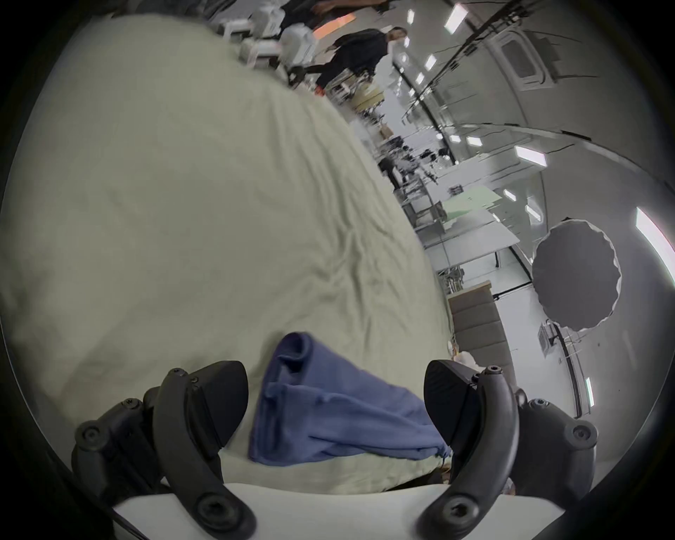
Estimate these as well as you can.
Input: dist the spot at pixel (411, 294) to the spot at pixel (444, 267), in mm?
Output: 2784 mm
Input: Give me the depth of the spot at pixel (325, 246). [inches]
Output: 10.2 in
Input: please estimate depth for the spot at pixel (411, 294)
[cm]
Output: 53.6 cm
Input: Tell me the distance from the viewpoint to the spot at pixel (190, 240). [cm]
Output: 11.8 cm
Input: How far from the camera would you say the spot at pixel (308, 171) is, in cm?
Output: 29.9 cm
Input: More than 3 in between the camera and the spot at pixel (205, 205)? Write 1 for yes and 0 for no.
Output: 1
